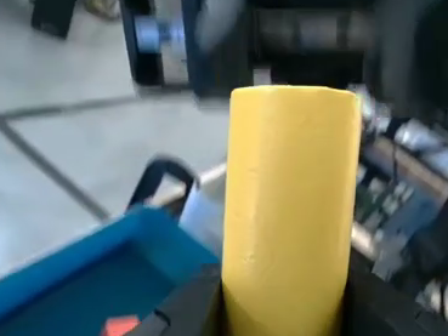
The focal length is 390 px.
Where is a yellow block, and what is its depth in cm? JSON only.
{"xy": [294, 136], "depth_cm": 7.8}
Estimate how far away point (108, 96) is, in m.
2.592
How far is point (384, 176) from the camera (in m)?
1.676
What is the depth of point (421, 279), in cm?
66.3
